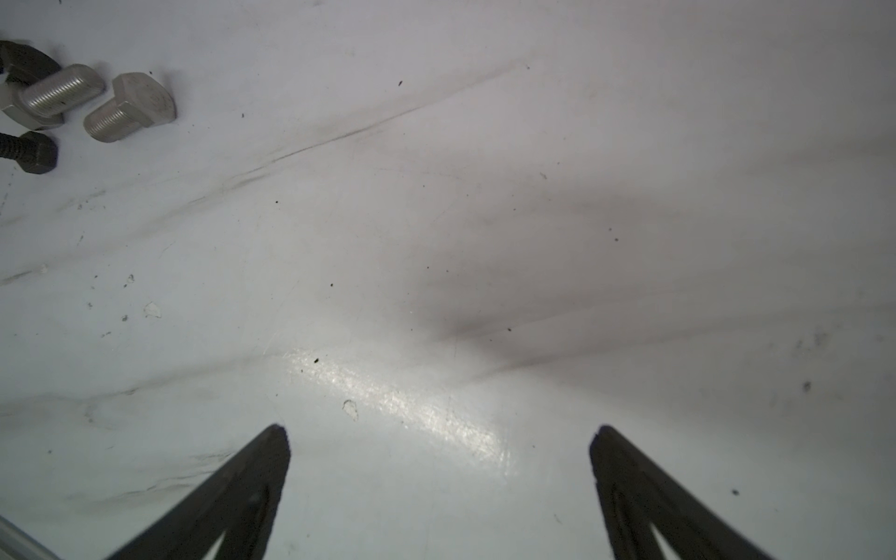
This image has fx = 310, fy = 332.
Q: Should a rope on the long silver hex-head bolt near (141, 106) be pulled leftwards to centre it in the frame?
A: no
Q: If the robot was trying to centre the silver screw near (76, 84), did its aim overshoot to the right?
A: yes
